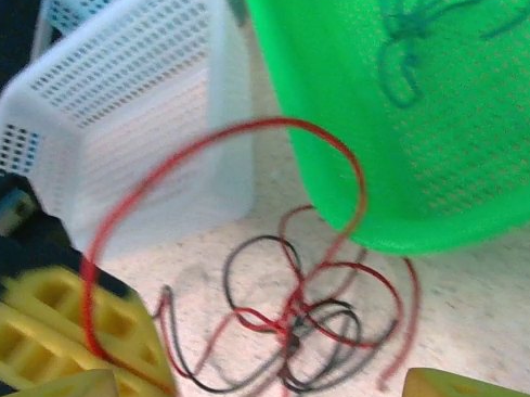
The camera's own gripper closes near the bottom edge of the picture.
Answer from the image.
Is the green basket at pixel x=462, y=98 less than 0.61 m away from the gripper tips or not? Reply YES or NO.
YES
